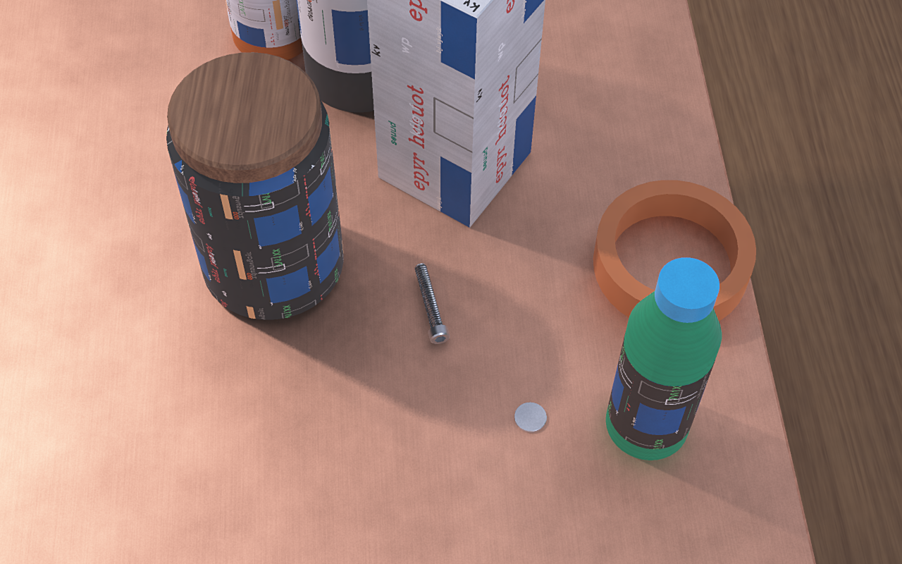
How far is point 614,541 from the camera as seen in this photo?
73.4 centimetres

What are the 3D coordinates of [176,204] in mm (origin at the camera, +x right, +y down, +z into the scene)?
(-179, -51, 856)

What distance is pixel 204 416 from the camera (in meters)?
0.77

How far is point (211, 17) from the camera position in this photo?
94.5 centimetres

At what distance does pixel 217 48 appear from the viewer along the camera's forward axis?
0.93 metres

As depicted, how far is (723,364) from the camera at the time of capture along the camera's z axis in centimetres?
79.5

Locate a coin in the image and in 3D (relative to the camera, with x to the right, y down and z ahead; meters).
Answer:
(530, 417), at (0.047, 0.079, 0.773)

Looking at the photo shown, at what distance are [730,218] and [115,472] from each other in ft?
1.32

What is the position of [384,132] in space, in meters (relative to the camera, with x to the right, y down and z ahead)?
(-0.042, -0.094, 0.822)

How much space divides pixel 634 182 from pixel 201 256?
289 mm

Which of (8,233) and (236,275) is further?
(8,233)

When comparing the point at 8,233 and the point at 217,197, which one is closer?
the point at 217,197

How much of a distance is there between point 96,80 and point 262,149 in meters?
0.28

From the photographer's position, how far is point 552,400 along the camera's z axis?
78.1 cm

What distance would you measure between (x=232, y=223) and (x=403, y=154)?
0.494 feet

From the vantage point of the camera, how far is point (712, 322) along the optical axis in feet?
2.18

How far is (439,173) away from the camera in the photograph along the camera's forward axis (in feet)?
2.69
